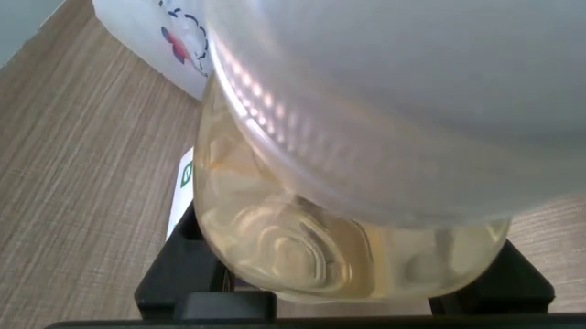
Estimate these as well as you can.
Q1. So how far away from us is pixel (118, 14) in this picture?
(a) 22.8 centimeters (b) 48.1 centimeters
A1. a

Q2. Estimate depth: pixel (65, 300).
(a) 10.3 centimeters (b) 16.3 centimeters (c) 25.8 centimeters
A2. b

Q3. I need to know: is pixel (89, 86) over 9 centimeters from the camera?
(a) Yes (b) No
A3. a

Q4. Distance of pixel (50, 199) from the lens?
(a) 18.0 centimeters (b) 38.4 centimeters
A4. a

